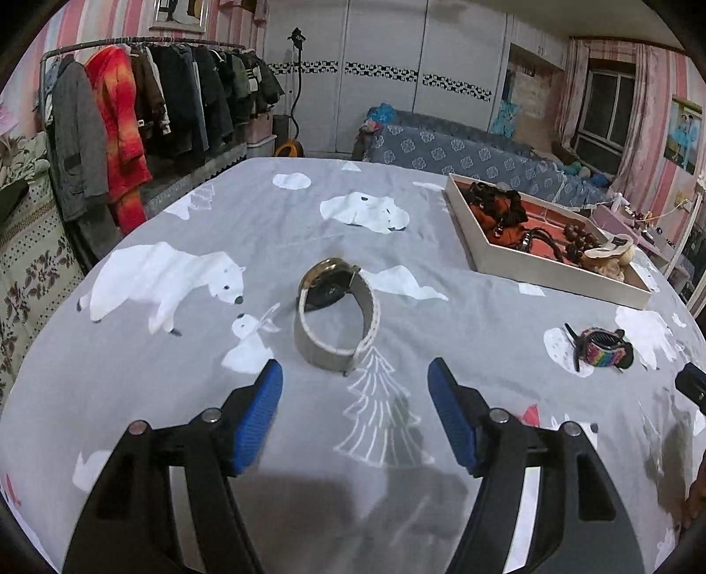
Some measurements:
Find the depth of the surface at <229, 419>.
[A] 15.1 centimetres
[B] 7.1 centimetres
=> [B]
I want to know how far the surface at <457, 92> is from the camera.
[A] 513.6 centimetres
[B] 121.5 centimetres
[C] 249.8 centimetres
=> [C]
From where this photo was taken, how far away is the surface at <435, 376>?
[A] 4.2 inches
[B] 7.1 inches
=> [A]
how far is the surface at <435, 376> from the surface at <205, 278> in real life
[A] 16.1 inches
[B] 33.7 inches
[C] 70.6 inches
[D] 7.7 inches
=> [D]
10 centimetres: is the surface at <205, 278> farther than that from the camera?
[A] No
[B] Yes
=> [B]
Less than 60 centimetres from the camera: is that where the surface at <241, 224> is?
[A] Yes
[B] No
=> [A]
